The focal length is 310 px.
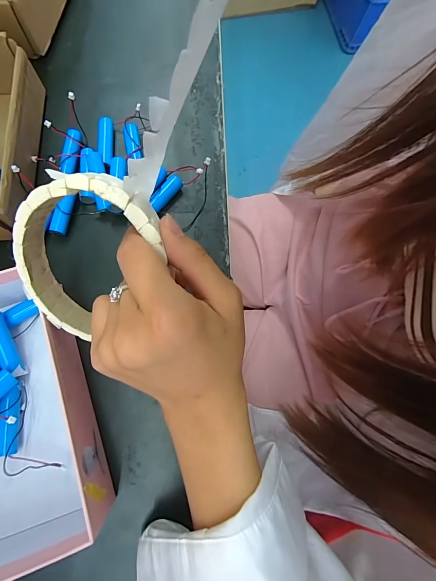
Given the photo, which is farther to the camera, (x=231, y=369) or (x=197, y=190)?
(x=197, y=190)

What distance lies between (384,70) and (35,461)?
0.412 metres

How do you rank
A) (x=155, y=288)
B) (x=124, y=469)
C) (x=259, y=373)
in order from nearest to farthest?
(x=155, y=288) < (x=124, y=469) < (x=259, y=373)

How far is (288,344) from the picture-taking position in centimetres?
42.2

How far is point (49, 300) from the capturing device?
6.95 inches

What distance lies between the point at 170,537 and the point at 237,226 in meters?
0.365

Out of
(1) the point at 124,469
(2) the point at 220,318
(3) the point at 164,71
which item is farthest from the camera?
(3) the point at 164,71

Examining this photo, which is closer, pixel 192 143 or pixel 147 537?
pixel 147 537

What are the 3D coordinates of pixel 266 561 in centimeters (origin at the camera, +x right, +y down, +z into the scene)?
(2.0, 12.8, 15.9)

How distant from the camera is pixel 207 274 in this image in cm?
15.2

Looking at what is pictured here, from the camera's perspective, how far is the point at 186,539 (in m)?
0.171

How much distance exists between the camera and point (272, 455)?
0.620ft

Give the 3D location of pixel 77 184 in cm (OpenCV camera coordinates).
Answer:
(-6.7, -5.0, 13.3)

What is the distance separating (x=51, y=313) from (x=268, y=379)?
0.944ft

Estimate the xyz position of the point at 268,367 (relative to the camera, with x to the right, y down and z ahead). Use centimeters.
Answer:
(5.5, 9.3, 40.5)

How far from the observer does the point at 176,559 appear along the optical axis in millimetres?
171

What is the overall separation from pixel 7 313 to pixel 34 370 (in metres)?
0.049

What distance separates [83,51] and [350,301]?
0.383m

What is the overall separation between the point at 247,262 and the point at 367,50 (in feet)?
0.858

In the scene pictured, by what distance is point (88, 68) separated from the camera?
293 millimetres

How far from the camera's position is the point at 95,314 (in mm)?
164

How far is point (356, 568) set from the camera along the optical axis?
0.224 m
